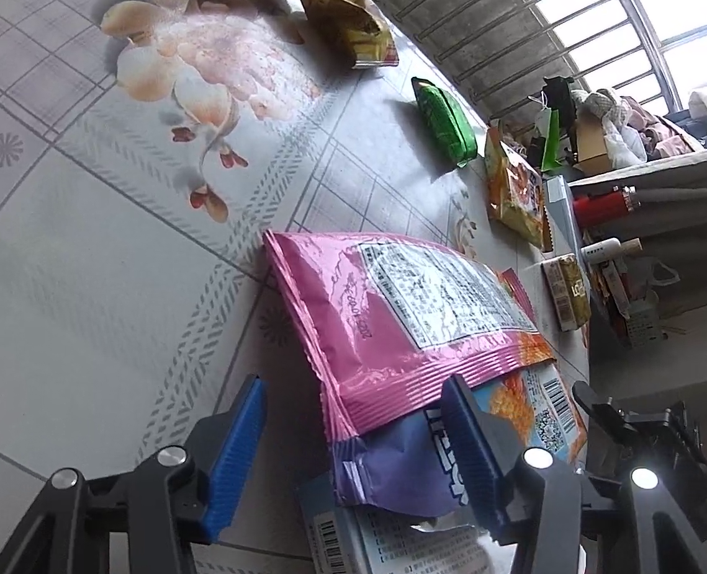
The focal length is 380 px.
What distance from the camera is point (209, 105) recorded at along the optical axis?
0.493 feet

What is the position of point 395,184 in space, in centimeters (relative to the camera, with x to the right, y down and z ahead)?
(2.6, -6.2, 22.5)

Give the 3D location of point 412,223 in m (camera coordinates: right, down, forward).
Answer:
(0.035, -0.038, 0.225)

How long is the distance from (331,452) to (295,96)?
0.577 ft

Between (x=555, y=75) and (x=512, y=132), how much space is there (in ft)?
1.419

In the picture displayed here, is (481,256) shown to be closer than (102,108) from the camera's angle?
No

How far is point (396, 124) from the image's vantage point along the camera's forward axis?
24.8cm

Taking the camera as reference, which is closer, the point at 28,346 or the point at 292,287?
the point at 28,346

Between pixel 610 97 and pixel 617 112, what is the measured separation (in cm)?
7.8

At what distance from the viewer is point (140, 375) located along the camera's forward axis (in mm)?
107

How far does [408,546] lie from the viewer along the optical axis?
102 mm

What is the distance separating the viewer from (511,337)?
0.172 metres

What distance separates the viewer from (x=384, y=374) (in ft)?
0.422

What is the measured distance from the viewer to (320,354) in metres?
0.125

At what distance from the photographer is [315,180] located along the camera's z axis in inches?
7.13

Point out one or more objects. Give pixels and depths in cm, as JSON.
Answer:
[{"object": "green packet", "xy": [445, 120], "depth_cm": 26.3}, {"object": "orange bag", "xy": [517, 188], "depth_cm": 31.5}, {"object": "purple-orange bag", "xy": [411, 470], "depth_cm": 11.0}, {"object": "pink snack bag", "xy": [399, 309], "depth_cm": 14.9}]

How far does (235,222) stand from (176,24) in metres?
0.118

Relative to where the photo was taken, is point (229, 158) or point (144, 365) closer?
point (144, 365)
